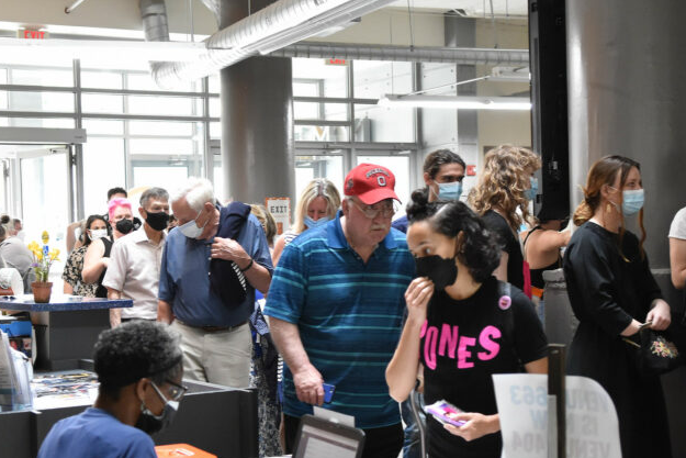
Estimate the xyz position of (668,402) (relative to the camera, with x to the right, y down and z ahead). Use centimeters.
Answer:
(164, 88, 523)

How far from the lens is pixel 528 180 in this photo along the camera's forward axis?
4445mm

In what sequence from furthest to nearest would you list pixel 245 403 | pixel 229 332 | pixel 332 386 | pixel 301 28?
pixel 301 28
pixel 229 332
pixel 245 403
pixel 332 386

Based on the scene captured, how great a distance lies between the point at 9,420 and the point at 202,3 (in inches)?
382

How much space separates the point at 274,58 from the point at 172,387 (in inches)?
365

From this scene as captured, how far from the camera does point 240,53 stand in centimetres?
949

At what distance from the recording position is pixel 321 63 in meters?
14.5

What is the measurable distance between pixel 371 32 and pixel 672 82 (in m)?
8.84

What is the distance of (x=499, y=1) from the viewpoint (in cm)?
1353

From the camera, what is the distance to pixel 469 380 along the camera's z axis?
8.77 ft

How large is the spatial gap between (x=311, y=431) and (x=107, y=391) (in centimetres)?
52

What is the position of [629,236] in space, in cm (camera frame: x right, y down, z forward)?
(110, 3, 402)

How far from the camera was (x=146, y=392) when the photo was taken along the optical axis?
7.17ft

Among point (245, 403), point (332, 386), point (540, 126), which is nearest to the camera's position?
point (332, 386)

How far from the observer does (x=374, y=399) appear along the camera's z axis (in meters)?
3.23

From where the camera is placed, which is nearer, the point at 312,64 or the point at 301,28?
the point at 301,28

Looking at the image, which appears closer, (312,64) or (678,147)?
(678,147)

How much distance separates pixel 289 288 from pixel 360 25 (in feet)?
36.6

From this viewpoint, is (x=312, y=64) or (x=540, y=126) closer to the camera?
(x=540, y=126)

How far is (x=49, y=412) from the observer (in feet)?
11.3

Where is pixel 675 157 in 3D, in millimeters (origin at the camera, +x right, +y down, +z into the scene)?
(1711, -366, 5410)

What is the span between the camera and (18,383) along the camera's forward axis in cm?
352

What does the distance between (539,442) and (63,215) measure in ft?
39.5
